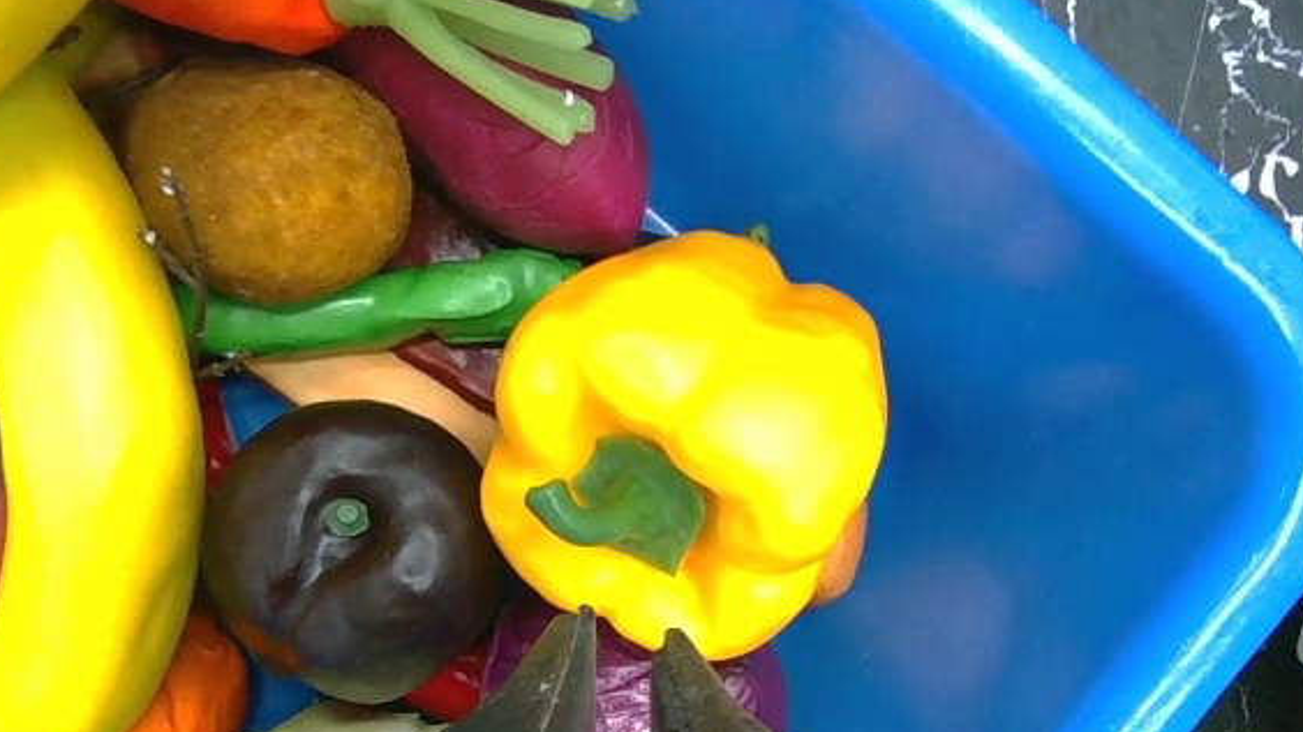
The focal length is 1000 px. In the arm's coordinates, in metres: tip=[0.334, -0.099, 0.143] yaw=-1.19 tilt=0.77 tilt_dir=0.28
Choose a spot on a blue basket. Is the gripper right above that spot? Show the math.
Blue basket: at (1123, 465)
Going straight down, the gripper lands at: (604, 591)
Gap right in the picture ~ 0.098 m
Gap up in the picture ~ 0.023 m
Picture right, in the arm's axes = (cos(yaw), sin(yaw)) = (cos(-1.19), sin(-1.19)) = (0.372, -0.928)
Picture up, in the arm's axes = (-sin(yaw), cos(yaw)) = (0.928, 0.372)
Move = gap right * picture right + gap up * picture up = 0.098 * (0.372, -0.928) + 0.023 * (0.928, 0.372) = (0.058, -0.082) m
New position = tip + move = (0.334, -0.099) + (0.058, -0.082) = (0.392, -0.181) m
Length of the move = sqrt(0.058**2 + (-0.082)**2) = 0.100 m
Lined up (within 0.02 m)? 0.100 >= 0.02, so no
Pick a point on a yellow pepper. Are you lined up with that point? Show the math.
Yellow pepper: at (689, 389)
Going straight down, the gripper lands at: (604, 591)
Gap right in the picture ~ 0.013 m
Gap up in the picture ~ 0.038 m
Picture right, in the arm's axes = (cos(yaw), sin(yaw)) = (cos(-1.19), sin(-1.19)) = (0.372, -0.928)
Picture up, in the arm's axes = (-sin(yaw), cos(yaw)) = (0.928, 0.372)
Move = gap right * picture right + gap up * picture up = 0.013 * (0.372, -0.928) + 0.038 * (0.928, 0.372) = (0.040, 0.002) m
New position = tip + move = (0.334, -0.099) + (0.040, 0.002) = (0.374, -0.097) m
Length of the move = sqrt(0.040**2 + 0.002**2) = 0.040 m
Lined up (within 0.02 m)? 0.040 >= 0.02, so no
